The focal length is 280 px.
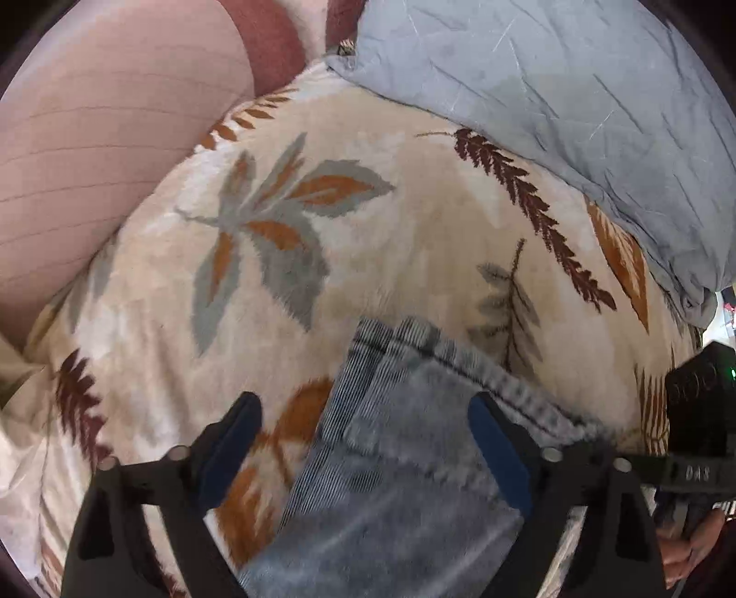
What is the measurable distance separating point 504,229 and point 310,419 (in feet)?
0.587

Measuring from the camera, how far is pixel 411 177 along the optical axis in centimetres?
18.9

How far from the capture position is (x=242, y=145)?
19.6 centimetres

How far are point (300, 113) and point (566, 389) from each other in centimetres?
31.4

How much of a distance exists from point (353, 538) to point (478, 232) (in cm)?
19.7

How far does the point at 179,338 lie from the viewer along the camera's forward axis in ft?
0.466

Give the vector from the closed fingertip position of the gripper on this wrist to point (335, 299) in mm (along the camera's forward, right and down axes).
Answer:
(24, -15, -44)

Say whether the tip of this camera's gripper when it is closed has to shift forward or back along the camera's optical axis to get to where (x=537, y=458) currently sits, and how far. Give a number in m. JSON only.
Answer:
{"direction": "back", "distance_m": 0.065}

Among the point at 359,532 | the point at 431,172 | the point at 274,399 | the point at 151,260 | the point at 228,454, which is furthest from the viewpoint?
the point at 431,172

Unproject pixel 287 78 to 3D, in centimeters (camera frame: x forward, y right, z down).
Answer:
(23.0, -8.6, -27.1)

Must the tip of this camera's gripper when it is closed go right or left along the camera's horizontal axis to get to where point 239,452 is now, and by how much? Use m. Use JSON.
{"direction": "left", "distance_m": 0.043}

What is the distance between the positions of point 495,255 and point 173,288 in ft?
0.698

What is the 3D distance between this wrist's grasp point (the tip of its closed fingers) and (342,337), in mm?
31

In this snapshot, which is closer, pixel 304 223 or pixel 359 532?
pixel 359 532

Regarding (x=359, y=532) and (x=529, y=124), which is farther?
(x=529, y=124)

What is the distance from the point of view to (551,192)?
0.209m

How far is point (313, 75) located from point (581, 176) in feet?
1.071

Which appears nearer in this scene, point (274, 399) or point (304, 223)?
point (274, 399)

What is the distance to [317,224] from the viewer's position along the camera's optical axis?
170 millimetres

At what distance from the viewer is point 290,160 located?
0.622 feet

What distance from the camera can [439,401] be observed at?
0.123 m

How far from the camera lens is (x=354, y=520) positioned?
0.107 metres

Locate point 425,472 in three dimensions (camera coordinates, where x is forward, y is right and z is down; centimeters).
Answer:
(11.6, 2.9, 7.3)

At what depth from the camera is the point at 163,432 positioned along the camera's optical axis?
0.399 feet

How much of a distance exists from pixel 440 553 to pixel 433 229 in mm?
192

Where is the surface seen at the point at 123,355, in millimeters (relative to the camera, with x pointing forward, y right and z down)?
(134, -157, 26)

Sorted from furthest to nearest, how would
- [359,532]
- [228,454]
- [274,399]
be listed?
1. [274,399]
2. [359,532]
3. [228,454]
